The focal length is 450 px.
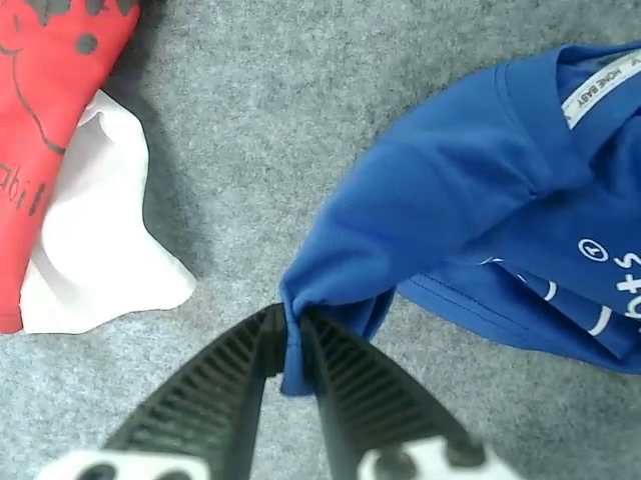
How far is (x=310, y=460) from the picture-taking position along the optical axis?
26.8 cm

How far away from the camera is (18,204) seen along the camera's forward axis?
218 mm

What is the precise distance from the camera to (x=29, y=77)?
0.690 feet

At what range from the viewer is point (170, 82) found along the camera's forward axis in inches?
9.61

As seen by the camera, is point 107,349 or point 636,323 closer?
point 636,323

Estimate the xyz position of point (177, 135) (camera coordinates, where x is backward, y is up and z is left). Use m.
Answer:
(-0.248, 0.058, 0.077)

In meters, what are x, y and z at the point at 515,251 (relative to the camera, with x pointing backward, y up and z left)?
(-0.181, -0.004, -0.079)

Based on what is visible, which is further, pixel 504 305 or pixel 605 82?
pixel 504 305

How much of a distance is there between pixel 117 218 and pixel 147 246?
21 millimetres

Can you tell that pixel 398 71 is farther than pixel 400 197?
Yes

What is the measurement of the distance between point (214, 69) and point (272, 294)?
0.126 m

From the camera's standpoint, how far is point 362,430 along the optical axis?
84 millimetres

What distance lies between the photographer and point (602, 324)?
0.669 ft

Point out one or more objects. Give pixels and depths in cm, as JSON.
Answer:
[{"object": "red shirt", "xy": [51, 110], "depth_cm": 21.0}]

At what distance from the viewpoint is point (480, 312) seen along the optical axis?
21.7cm

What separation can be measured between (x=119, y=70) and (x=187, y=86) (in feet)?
0.127

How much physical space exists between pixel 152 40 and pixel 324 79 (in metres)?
0.094

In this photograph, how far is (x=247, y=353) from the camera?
0.107 m
